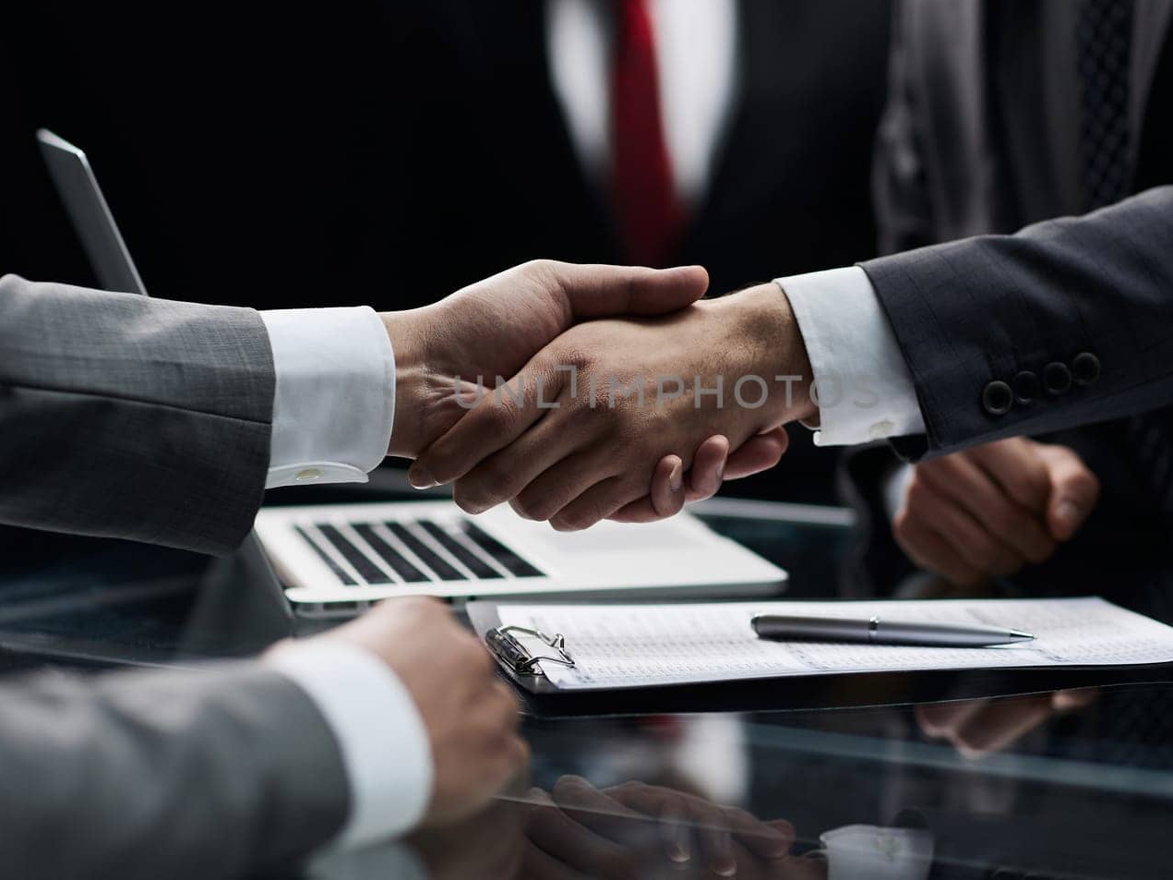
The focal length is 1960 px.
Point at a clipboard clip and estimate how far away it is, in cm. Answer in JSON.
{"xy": [525, 655], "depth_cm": 79.1}
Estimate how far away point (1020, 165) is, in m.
1.276
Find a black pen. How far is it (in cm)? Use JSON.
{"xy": [881, 631], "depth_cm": 84.2}
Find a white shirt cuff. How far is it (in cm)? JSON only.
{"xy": [367, 736], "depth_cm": 62.6}
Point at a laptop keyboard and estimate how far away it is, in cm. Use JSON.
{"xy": [412, 552], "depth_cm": 101.0}
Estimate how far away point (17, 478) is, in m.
0.818
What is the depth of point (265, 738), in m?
0.609
